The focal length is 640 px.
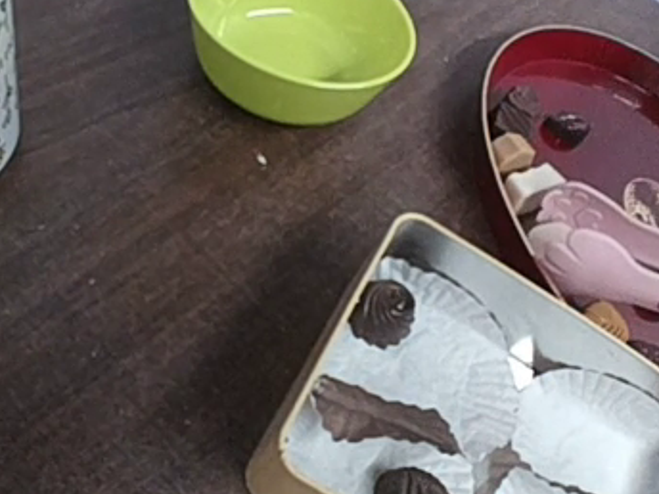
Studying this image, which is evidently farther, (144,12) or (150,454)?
(144,12)

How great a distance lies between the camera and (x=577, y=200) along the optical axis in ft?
0.995

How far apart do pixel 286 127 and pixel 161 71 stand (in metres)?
0.070

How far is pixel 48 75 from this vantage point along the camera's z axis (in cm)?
29.1

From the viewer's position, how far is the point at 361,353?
0.855 feet

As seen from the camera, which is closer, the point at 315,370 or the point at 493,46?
the point at 315,370

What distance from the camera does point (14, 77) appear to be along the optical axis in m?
0.223

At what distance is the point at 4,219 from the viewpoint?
9.61 inches

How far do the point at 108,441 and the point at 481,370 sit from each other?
6.24 inches

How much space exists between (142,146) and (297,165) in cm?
7.4

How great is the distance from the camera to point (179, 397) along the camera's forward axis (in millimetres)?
231

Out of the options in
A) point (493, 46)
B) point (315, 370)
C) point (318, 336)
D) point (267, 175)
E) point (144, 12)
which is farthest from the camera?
point (493, 46)

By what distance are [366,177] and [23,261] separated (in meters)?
0.167

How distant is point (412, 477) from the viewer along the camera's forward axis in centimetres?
22.6

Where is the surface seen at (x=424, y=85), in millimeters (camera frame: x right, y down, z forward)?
(57, -95, 373)

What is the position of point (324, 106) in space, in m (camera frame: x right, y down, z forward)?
(-0.001, -0.063, 0.285)

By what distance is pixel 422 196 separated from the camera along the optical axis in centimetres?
32.4

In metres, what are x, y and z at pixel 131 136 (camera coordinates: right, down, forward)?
(-0.091, -0.052, 0.286)

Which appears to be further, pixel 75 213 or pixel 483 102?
pixel 483 102

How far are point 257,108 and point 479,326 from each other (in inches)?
5.50

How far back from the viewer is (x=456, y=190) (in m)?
0.335

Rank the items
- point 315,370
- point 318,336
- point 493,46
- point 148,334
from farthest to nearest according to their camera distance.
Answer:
point 493,46
point 318,336
point 148,334
point 315,370

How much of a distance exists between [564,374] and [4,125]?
0.848 ft
